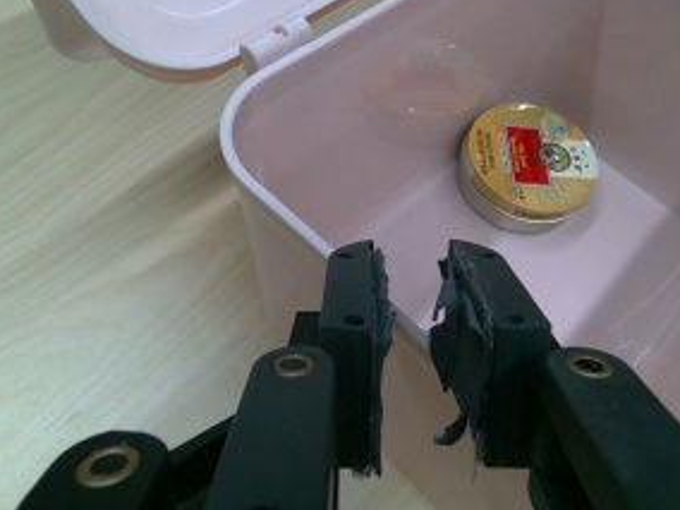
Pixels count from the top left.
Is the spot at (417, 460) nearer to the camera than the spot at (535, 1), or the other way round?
The spot at (417, 460).
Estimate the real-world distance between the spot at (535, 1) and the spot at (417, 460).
~19.6 cm.
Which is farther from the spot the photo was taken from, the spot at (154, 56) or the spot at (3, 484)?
The spot at (3, 484).
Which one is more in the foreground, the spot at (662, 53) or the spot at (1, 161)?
The spot at (662, 53).
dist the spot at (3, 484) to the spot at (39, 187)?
~14.0 cm.
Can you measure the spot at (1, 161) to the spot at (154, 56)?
~15.7 cm.
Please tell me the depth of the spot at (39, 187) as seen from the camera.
~26.9 cm.
